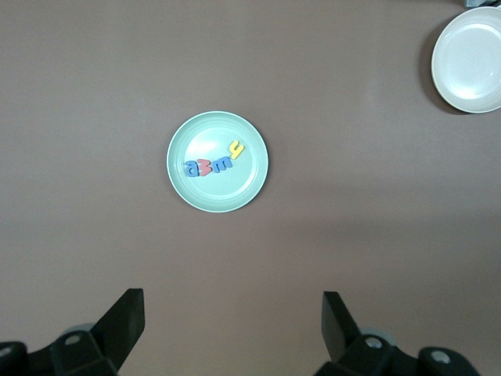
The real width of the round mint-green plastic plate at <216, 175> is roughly twenty centimetres.
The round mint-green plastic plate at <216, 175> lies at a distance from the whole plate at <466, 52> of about fifty-six centimetres.
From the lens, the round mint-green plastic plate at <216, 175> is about sixty-two centimetres away.
